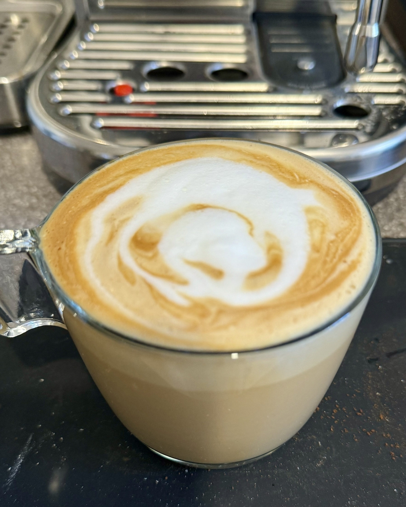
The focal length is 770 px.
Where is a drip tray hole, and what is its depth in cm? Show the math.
Location: (165, 74)
Endpoints: (145, 74), (184, 73)
Span in pixels = √((184 - 145)² + (74 - 73)²) = 39 px
Real span ≈ 2.0 cm
Depth = focal length × real span / span in pixels = 770 × 2.0 / 39 = 39.5 cm
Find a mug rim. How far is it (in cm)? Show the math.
Location: (163, 347)
Endpoints: (41, 271), (381, 251)
Span in pixels = √((381 - 41)² + (271 - 251)²) = 341 px
Real span ≈ 10.4 cm
Depth = focal length × real span / span in pixels = 770 × 10.4 / 341 = 23.5 cm
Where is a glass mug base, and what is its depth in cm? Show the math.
Location: (213, 465)
Endpoints: (149, 449), (282, 444)
Span in pixels = √((282 - 149)² + (449 - 444)²) = 133 px
Real span ≈ 4.6 cm
Depth = focal length × real span / span in pixels = 770 × 4.6 / 133 = 26.6 cm
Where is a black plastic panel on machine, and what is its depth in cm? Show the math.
Location: (300, 50)
Endpoints: (255, 19), (343, 76)
Span in pixels = √((343 - 255)² + (76 - 19)²) = 105 px
Real span ≈ 5.5 cm
Depth = focal length × real span / span in pixels = 770 × 5.5 / 105 = 40.3 cm
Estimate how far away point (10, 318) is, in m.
0.279
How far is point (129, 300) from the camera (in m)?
0.234
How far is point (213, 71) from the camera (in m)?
0.391
